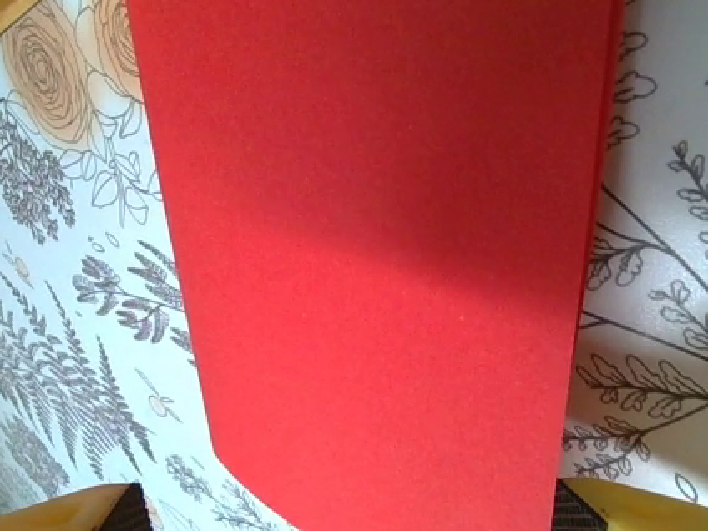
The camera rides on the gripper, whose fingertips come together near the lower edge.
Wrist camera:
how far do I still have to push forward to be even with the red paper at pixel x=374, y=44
31 mm
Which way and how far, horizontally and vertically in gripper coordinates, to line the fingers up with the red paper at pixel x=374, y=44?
right: 4 mm and up: 60 mm
